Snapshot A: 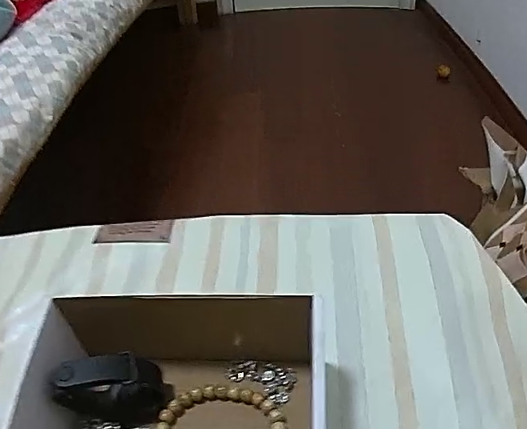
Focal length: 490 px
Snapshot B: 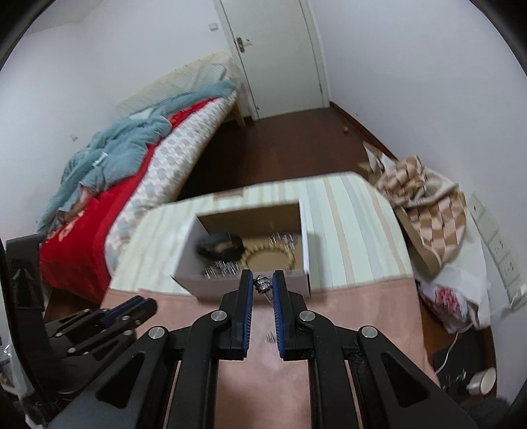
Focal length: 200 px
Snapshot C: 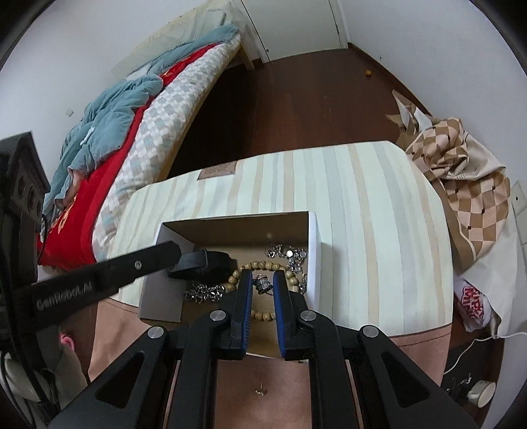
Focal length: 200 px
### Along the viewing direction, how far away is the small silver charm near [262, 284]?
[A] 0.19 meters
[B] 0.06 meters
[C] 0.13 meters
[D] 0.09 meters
C

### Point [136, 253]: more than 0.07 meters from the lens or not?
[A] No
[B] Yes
B

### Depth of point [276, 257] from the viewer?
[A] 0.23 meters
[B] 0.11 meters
A

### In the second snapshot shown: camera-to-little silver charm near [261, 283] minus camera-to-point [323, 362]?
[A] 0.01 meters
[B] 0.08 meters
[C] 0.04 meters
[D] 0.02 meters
B

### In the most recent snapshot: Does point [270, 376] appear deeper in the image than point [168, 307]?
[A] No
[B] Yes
A

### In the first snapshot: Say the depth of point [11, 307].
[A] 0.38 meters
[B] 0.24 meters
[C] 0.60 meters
A

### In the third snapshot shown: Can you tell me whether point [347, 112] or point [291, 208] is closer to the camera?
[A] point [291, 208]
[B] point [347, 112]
A

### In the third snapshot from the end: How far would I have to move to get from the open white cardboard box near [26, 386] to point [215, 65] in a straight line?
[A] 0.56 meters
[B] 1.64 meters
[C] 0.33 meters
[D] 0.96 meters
B

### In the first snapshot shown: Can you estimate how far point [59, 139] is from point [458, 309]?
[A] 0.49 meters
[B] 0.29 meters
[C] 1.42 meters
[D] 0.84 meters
C

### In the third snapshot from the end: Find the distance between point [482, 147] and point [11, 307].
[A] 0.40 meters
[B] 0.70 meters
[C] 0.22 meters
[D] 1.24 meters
D

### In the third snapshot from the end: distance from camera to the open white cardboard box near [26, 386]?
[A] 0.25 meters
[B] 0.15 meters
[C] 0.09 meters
A

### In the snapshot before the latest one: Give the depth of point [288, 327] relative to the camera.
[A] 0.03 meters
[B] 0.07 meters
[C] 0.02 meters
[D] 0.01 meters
B

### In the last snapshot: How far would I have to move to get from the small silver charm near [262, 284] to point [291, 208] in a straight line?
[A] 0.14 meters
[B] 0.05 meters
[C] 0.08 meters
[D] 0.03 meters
A

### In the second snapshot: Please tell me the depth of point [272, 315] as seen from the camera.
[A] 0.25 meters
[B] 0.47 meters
A

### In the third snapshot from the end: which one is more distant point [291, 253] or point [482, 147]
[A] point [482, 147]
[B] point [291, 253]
A

